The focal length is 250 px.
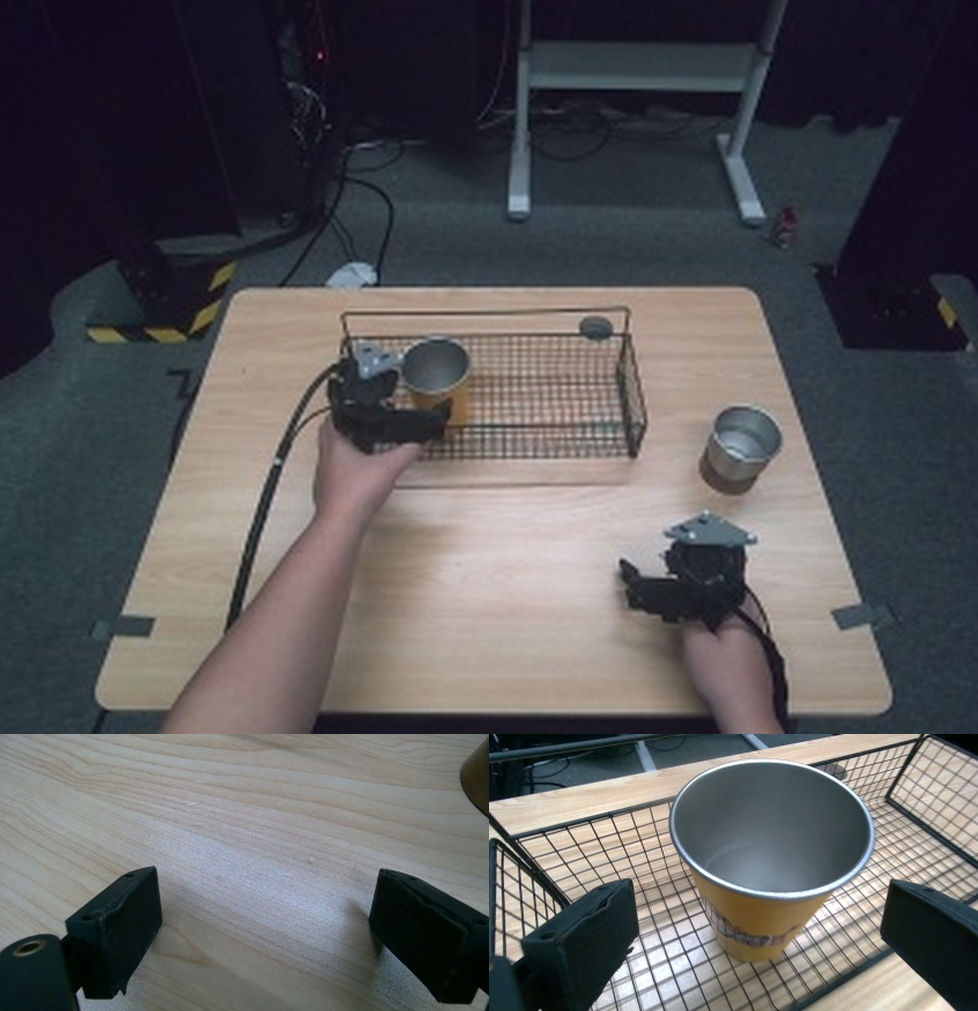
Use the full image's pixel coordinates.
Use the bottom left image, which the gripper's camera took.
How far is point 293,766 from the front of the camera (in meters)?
0.14

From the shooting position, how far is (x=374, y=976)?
0.09m

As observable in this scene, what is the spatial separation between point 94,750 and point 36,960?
0.14 m

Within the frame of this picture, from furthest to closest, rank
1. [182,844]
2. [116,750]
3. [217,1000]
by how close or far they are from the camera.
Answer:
[116,750], [182,844], [217,1000]

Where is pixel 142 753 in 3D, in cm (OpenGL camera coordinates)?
(-5.8, 6.8, -14.3)

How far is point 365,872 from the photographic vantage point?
0.357 ft

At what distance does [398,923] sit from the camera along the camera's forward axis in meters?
0.08

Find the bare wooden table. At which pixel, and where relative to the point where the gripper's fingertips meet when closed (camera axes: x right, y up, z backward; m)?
[242,808], offset (-0.009, 0.038, -0.012)

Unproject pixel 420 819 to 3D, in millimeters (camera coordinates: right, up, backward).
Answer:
(86, 26, -122)

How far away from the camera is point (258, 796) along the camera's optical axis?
12.9 centimetres

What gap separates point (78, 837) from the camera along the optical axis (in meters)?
0.12

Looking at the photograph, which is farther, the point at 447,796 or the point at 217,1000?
the point at 447,796

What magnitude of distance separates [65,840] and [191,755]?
7.9 centimetres

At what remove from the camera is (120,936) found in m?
0.06

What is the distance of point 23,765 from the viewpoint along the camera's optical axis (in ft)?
0.46

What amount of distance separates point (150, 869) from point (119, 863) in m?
0.04

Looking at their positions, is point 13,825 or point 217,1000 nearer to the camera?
point 217,1000
